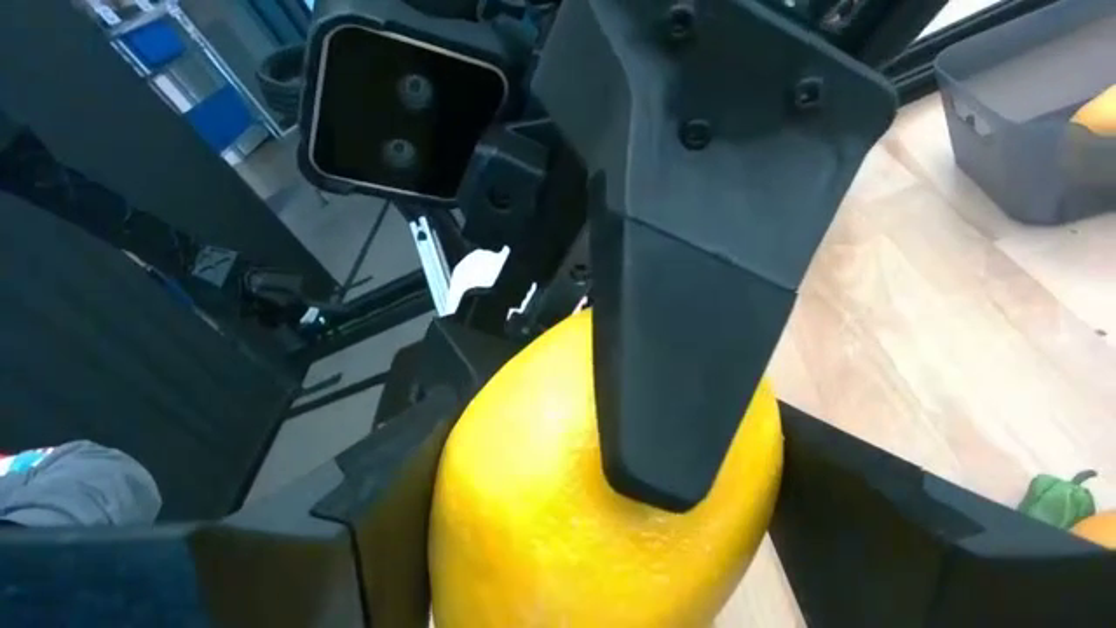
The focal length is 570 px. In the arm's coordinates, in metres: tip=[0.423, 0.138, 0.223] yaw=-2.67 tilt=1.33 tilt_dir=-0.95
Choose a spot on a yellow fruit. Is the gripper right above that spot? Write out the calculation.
Yellow fruit: pixel (555, 555)
Where the gripper would land: below the picture
Offset right in the picture: about -0.004 m
Offset up in the picture: about -0.037 m, ignoring height (the point only appears above the landing spot because of the viewpoint)
Picture right, in the arm's axes = (cos(yaw), sin(yaw)) = (cos(-2.67), sin(-2.67)) = (-0.891, -0.454)
Picture up, in the arm's axes = (-sin(yaw), cos(yaw)) = (0.454, -0.891)
Move = offset right * picture right + offset up * picture up = -0.004 * (-0.891, -0.454) + (-0.037) * (0.454, -0.891) = (-0.013, 0.035) m
Target = tip + move = (0.423, 0.138) + (-0.013, 0.035) = (0.410, 0.173) m
Distance to move = sqrt((-0.013)^2 + 0.035^2) = 0.037 m
Lined up (within 0.02 m)? 0.037 >= 0.02, so no
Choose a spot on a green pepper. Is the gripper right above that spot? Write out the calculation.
Green pepper: pixel (1059, 505)
Where the gripper would land: below the picture
Offset right in the picture: about 0.109 m
Offset up in the picture: about 0.064 m
Picture right, in the arm's axes = (cos(yaw), sin(yaw)) = (cos(-2.67), sin(-2.67)) = (-0.891, -0.454)
Picture up, in the arm's axes = (-sin(yaw), cos(yaw)) = (0.454, -0.891)
Move = offset right * picture right + offset up * picture up = 0.109 * (-0.891, -0.454) + 0.064 * (0.454, -0.891) = (-0.068, -0.107) m
Target = tip + move = (0.423, 0.138) + (-0.068, -0.107) = (0.355, 0.031) m
Distance to move = sqrt((-0.068)^2 + (-0.107)^2) = 0.127 m
Lined up (within 0.02 m)? 0.127 >= 0.02, so no
